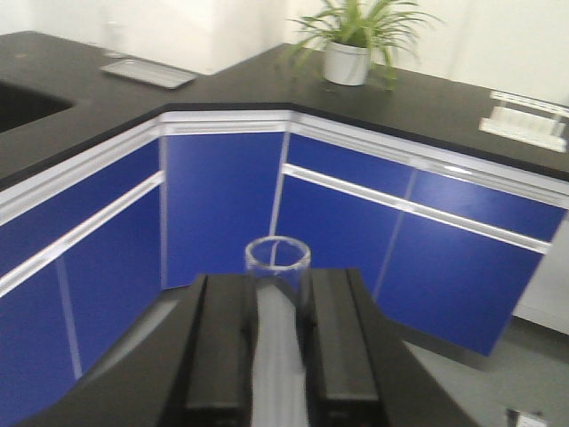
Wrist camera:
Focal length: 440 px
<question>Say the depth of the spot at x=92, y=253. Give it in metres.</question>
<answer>1.07 metres</answer>
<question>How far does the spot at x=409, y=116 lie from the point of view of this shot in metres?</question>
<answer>1.29 metres</answer>
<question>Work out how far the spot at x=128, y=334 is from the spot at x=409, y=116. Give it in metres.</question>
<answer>1.09 metres</answer>
